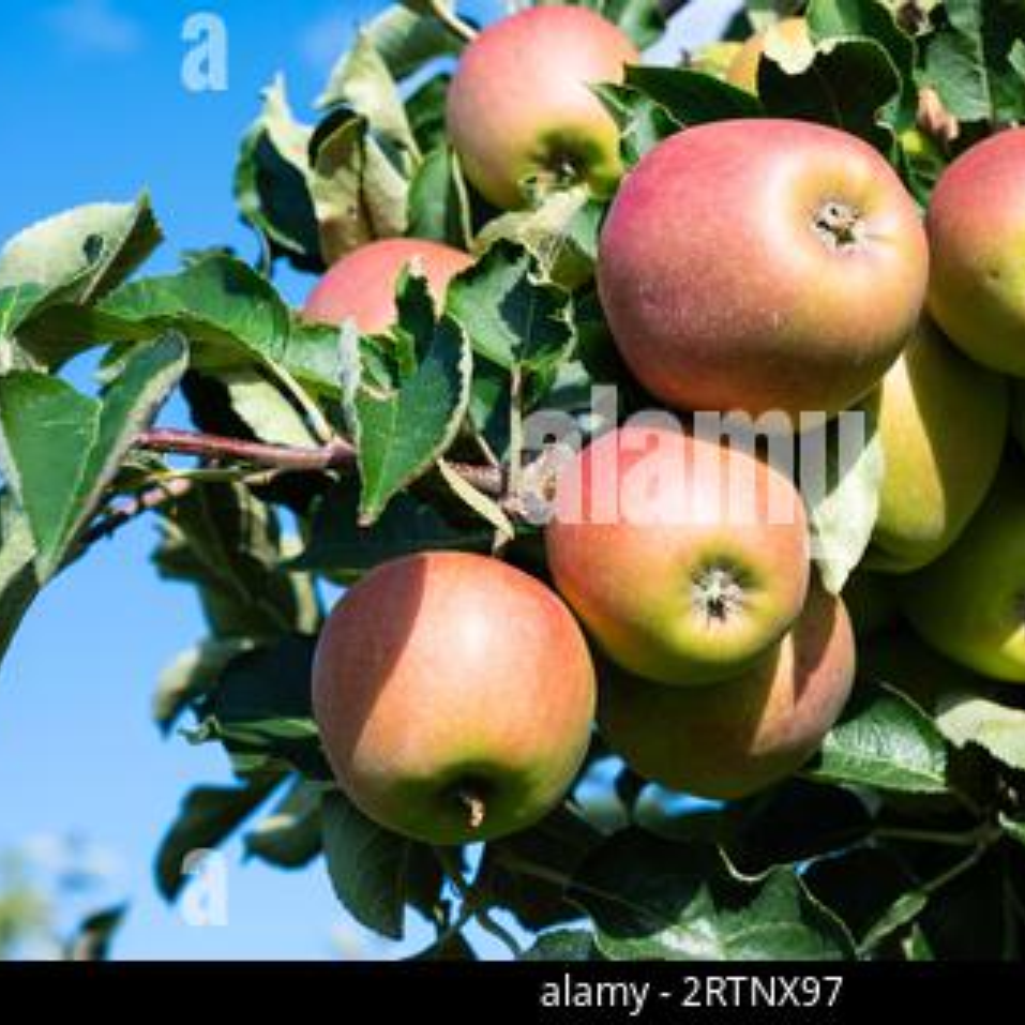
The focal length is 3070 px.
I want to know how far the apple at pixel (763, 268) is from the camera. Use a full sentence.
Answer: The depth of the apple at pixel (763, 268) is 73.6 cm.
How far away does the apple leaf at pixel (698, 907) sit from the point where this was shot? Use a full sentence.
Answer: The apple leaf at pixel (698, 907) is at a depth of 80.8 cm.
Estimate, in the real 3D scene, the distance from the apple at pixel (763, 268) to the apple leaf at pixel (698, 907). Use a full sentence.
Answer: Measured in 3D, the distance from the apple at pixel (763, 268) to the apple leaf at pixel (698, 907) is 17.8 cm.
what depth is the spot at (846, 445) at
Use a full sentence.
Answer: The spot at (846, 445) has a depth from the camera of 78.2 cm.
